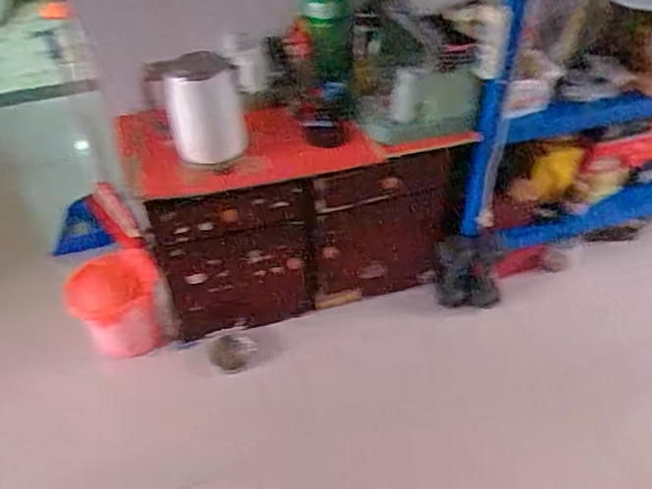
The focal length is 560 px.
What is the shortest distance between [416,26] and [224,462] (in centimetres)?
126.7

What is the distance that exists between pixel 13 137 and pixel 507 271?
171.4cm

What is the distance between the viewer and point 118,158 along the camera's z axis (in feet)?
4.92

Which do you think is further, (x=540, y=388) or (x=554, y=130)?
(x=540, y=388)

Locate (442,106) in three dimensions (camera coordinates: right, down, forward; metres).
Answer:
(0.287, -0.340, 1.381)

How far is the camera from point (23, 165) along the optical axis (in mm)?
1940

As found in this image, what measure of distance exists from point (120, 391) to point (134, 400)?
4.4 cm

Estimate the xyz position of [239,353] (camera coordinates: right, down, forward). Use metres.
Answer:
(-0.248, 0.310, 1.599)

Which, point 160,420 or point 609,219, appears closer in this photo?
point 160,420

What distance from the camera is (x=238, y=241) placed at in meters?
1.43

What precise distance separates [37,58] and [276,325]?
1.35m

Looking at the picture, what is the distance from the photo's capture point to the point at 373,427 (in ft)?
5.84

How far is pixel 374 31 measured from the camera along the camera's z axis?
1.37 m

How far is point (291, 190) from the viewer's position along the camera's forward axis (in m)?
1.36

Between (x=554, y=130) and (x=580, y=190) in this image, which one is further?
(x=580, y=190)

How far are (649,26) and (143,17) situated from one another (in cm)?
133.2

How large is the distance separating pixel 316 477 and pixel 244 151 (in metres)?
1.04

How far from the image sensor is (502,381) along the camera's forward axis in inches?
70.01

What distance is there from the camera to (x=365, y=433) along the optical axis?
1.76m

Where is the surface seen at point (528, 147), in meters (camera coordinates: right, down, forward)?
(0.567, -0.270, 1.567)

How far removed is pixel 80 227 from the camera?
1.85 m
